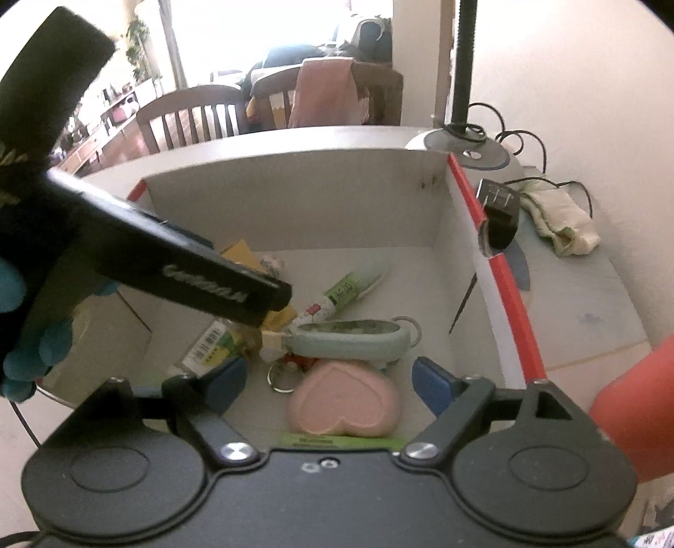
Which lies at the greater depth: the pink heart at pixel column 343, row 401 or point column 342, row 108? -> Point column 342, row 108.
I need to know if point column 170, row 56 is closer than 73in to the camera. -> No.
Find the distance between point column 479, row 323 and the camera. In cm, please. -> 17cm.
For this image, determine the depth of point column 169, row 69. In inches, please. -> 126in.
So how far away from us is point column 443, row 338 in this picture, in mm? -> 235mm.
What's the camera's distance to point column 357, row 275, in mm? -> 264mm.
